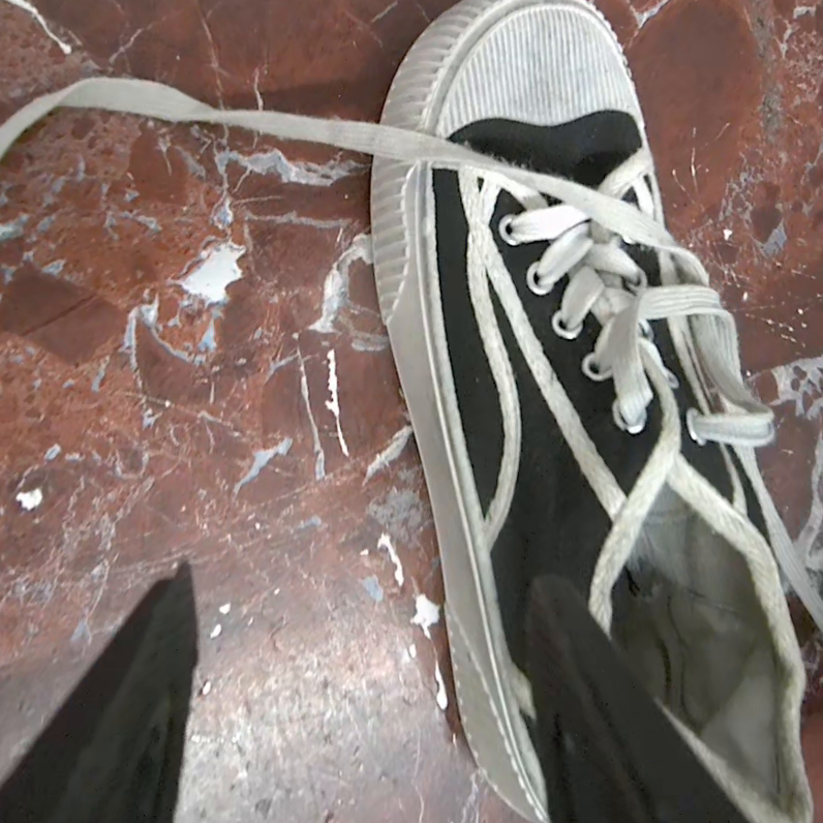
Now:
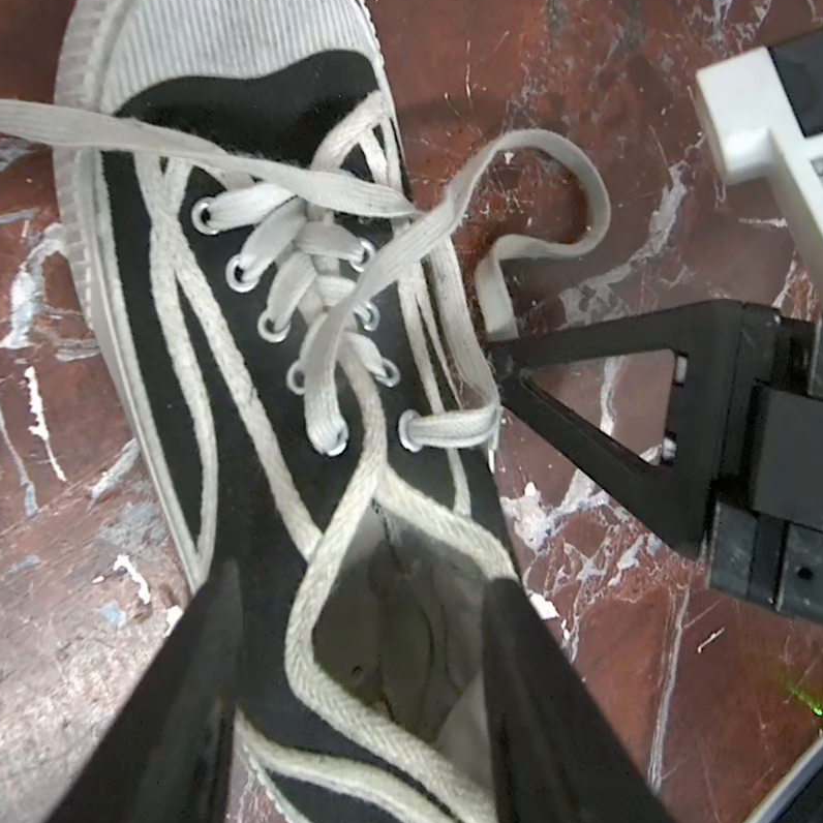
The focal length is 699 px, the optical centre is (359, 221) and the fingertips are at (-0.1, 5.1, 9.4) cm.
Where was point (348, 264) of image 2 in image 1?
[628, 282]
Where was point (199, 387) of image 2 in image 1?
[505, 365]
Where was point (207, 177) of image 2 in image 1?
[511, 198]
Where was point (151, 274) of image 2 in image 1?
[467, 269]
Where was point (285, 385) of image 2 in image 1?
[581, 372]
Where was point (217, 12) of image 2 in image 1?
[525, 71]
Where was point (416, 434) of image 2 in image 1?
[702, 429]
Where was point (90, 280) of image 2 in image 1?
[406, 274]
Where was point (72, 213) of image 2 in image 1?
[395, 219]
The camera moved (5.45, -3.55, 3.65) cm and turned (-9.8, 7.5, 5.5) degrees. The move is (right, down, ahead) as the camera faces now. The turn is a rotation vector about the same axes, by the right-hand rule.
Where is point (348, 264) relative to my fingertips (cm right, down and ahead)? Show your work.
Match in image 1: (628, 282)
Lens distortion: small
Without the rotation = (628, 282) rotated by (9.8, -7.5, -5.5) degrees = (527, 141)
Shift in x = 527 - 348 = 179 px
Pixels from centre = 527 - 359 = 168 px
Depth = (focal length * move right - pixels from centre * move ahead) / shift = (699 * 5.45 - 168 * 3.65) / 179 = (3809.55 - 613.2) / 179 = 3196.35 / 179 = 17.9 cm
Right of the camera = (x - centre x) * depth / focal length = (348 - 359) * 17.9 / 699 = -0.3 cm
Down from the camera = (y - centre y) * depth / focal length = (264 - 221) * 17.9 / 699 = 1.1 cm
From the fingertips = (right, down, depth) - fingertips = (-0.3, 1.1, 17.9) - (-0.1, 5.1, 9.4) = (-0.2, -4.0, 8.5) cm
Is that point where the fingertips would close? no
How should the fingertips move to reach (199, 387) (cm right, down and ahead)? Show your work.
Match in image 1: (505, 365)
Lens distortion: small
Without the rotation = (505, 365) rotated by (9.8, -7.5, -5.5) degrees = (417, 232)
Shift in x = 417 - 199 = 218 px
Pixels from centre = 417 - 359 = 58 px
Depth = (focal length * move right - pixels from centre * move ahead) / shift = (699 * 5.45 - 58 * 3.65) / 218 = (3809.55 - 211.7) / 218 = 3597.85 / 218 = 16.5 cm
Right of the camera: about -3.8 cm
Down from the camera: about 3.7 cm
From the fingertips = (right, down, depth) - fingertips = (-3.8, 3.7, 16.5) - (-0.1, 5.1, 9.4) = (-3.7, -1.4, 7.1) cm
Is that point where the fingertips would close? no
